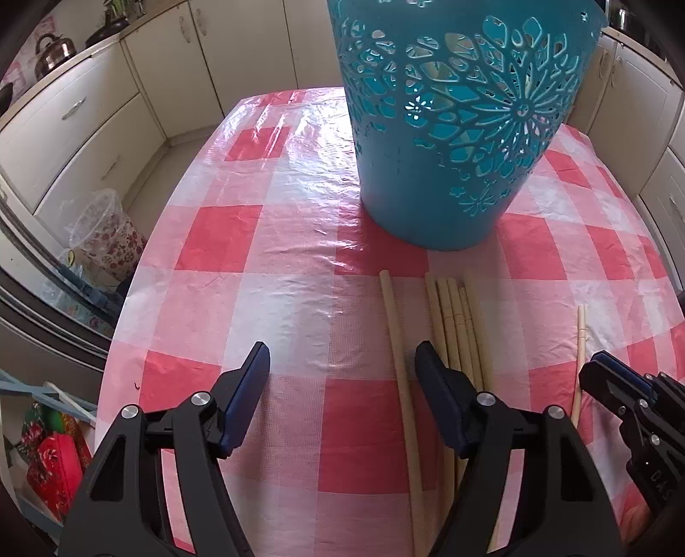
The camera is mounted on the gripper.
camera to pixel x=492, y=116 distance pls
About 6.6 centimeters.

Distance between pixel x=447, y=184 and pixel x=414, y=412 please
About 10.2 centimeters.

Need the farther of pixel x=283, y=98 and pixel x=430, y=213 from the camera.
Pixel x=283, y=98.

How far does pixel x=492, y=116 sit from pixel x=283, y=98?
About 28.3 centimeters.

